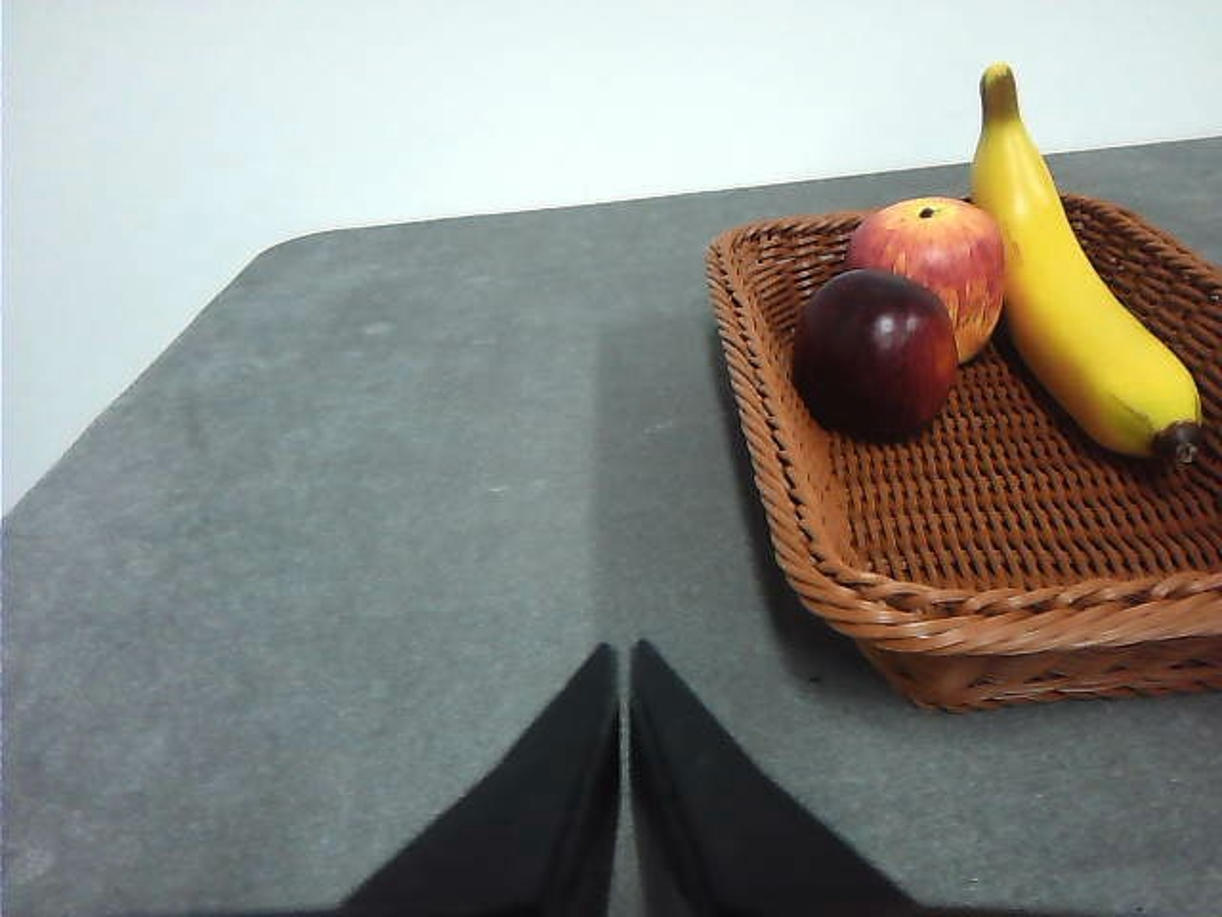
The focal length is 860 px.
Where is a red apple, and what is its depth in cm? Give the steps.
Location: (930, 239)
Opposite edges: (883, 209), (1000, 310)
Apparent size = sqrt((1000 - 883)^2 + (310 - 209)^2) = 155 px
Real size: about 6.7 cm
Depth = focal length * real size / apparent size = 860 * 6.7 / 155 = 37.2 cm
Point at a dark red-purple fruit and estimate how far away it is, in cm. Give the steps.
Location: (875, 358)
Opposite edges: (794, 348), (956, 358)
Apparent size = sqrt((956 - 794)^2 + (358 - 348)^2) = 162 px
Real size: about 6.1 cm
Depth = focal length * real size / apparent size = 860 * 6.1 / 162 = 32.4 cm
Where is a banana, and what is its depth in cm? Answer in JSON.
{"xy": [1131, 392], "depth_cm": 30.6}
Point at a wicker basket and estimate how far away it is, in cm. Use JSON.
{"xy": [1003, 562], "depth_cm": 28.9}
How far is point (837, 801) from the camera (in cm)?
23.3
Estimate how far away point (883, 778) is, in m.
0.238
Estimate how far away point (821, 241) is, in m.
0.437
